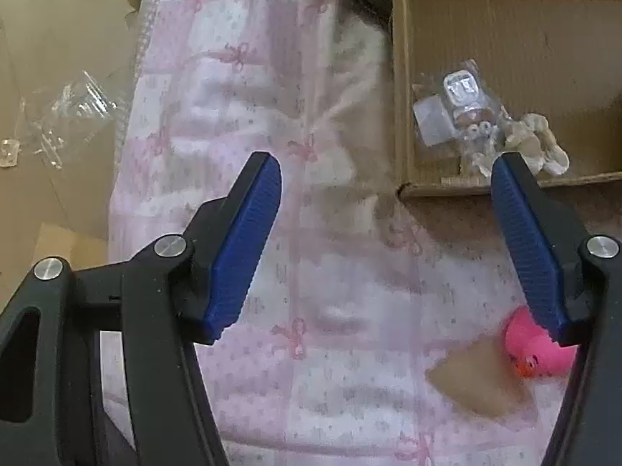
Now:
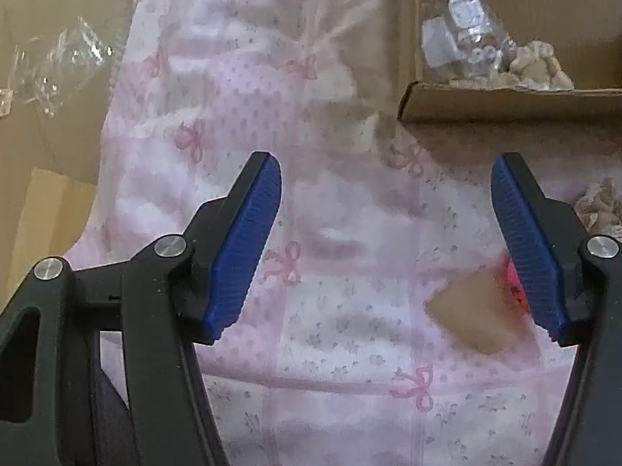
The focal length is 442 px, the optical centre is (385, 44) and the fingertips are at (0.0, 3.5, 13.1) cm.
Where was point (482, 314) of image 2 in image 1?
[482, 381]
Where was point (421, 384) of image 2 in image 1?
[424, 447]
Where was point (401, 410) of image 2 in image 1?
out of view
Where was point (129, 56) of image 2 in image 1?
[133, 131]
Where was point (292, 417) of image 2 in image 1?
out of view
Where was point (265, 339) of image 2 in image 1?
[275, 407]
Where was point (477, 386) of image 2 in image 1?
[477, 446]
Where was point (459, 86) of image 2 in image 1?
[452, 181]
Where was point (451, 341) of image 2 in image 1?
[452, 406]
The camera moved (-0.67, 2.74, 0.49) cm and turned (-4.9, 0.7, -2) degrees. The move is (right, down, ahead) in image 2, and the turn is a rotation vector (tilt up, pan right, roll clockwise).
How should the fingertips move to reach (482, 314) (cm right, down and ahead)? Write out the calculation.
Same point in image 1: (482, 381)
Lens distortion: too large to triangulate
Depth by eye ~ 18.8 cm
Right of the camera ~ 4.9 cm
Down from the camera ~ 13.6 cm
Offset = (right, down, depth) - fingertips = (4.9, 13.6, 18.8) - (0.0, 3.5, 13.1) = (4.9, 10.1, 5.7) cm
Would the fingertips close on that exact spot? no
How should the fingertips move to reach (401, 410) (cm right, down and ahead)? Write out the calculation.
Same point in image 1: out of view, so can't triangulate
Depth by eye ~ 15.0 cm
Right of the camera ~ 0.7 cm
Down from the camera ~ 16.8 cm
Offset = (right, down, depth) - fingertips = (0.7, 16.8, 15.0) - (0.0, 3.5, 13.1) = (0.7, 13.3, 1.9) cm
Would the fingertips close on that exact spot? no
